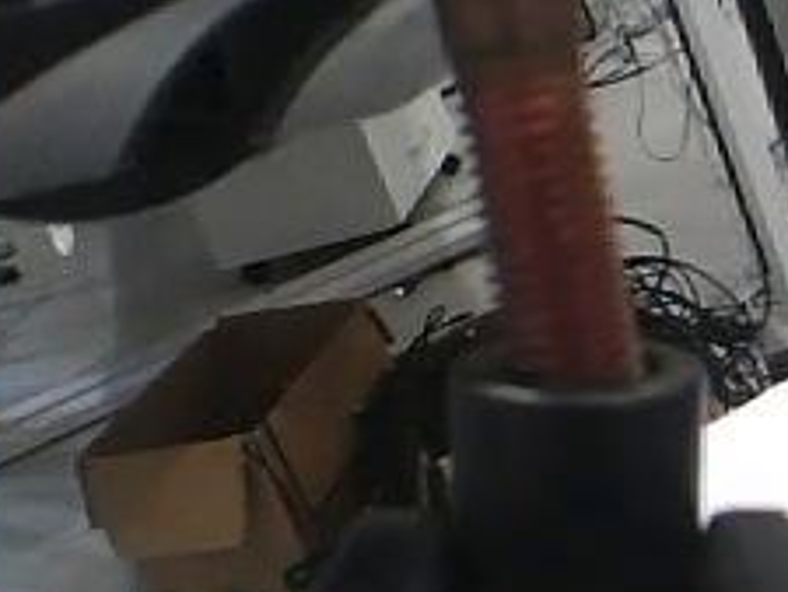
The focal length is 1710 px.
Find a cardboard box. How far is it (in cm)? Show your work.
Pixel: (222, 478)
Edge pixels: (141, 569), (387, 340)
Size in the image = √((387 - 141)² + (569 - 340)²) = 336 px
Real size ≈ 41.0 cm
Distance = focal length × real size / size in the image = 1710 × 41.0 / 336 = 208.7 cm
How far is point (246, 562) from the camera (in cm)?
205.8
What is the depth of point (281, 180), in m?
3.104
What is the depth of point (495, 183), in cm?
11.3
